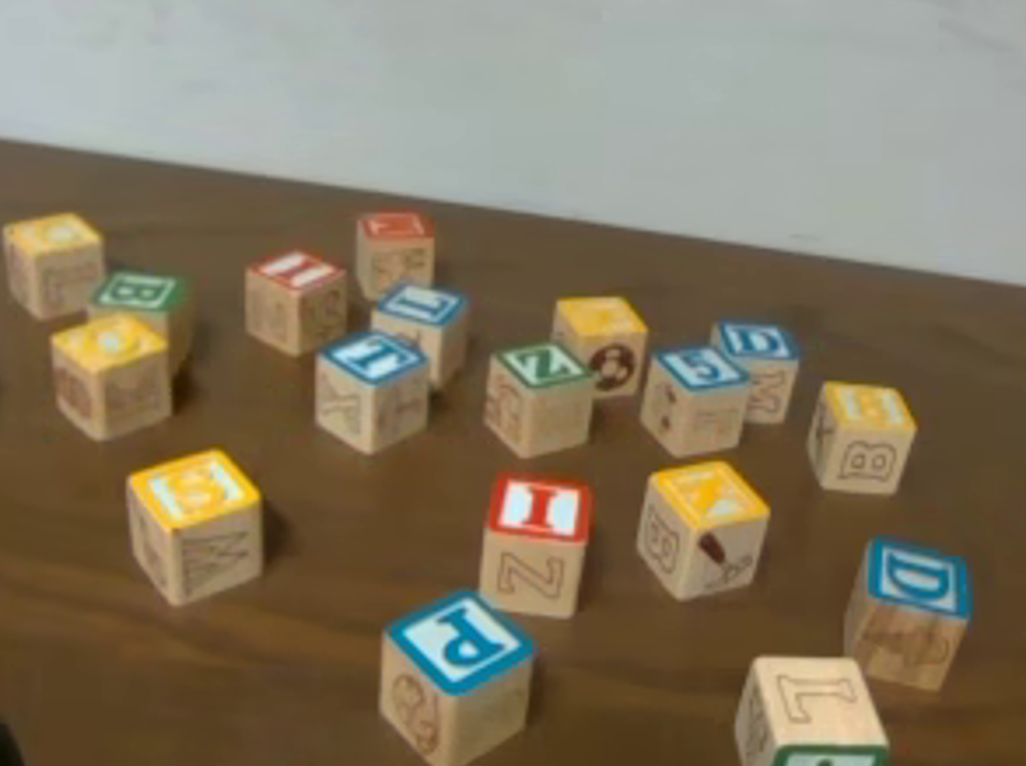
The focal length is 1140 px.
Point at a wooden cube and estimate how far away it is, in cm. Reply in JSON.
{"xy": [807, 729], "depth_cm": 28.6}
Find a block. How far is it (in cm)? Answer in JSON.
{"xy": [456, 652], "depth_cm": 29.4}
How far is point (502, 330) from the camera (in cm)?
50.6
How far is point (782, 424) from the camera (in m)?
0.47
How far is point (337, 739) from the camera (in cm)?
30.2
